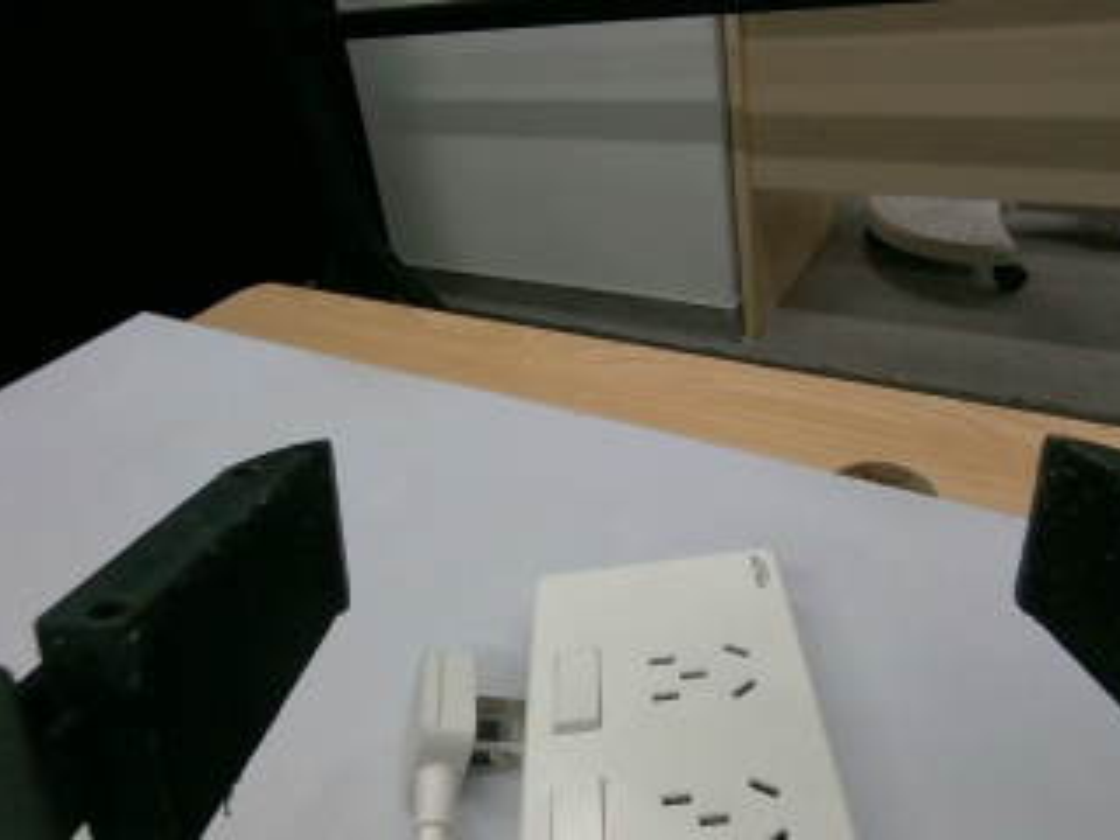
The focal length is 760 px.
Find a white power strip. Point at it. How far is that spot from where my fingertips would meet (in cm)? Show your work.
Where the fingertips would meet: at (674, 464), depth ≈ 11.2 cm
White power strip: at (673, 750), depth ≈ 21.2 cm
Ahead = object depth - fingertip depth = 21.2 - 11.2 = 10.0 cm
Right of the fingertips ≈ 0.8 cm
Down from the fingertips ≈ 8.6 cm
Total distance = √(ahead² + right² + down²) = √(10.0² + 0.8² + 8.6²) = 13.2 cm
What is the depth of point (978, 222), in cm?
170.3
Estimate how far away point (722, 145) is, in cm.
141.0
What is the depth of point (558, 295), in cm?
174.6
